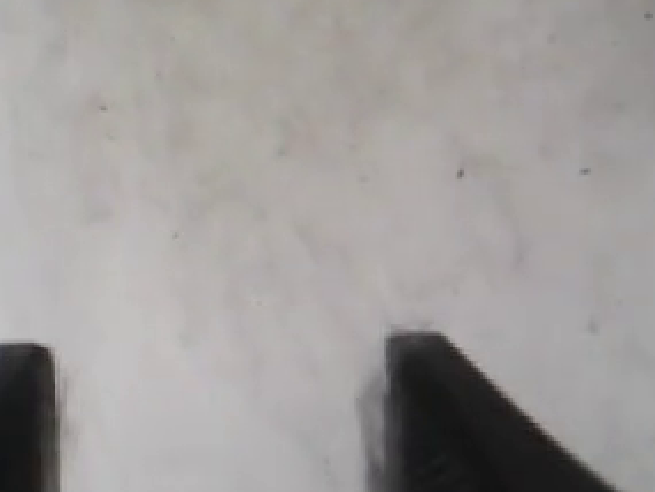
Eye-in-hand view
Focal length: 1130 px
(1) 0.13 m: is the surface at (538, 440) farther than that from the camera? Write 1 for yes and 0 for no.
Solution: 0
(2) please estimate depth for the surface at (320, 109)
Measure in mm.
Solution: Approximately 215 mm.
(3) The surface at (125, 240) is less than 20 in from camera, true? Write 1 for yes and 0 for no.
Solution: 1
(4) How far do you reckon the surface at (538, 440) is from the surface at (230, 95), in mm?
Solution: Best guess: 150 mm.
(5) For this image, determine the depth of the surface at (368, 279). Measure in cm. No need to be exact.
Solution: I'd estimate 22 cm.
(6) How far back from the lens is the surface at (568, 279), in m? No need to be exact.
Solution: The camera is 0.18 m from the surface at (568, 279).
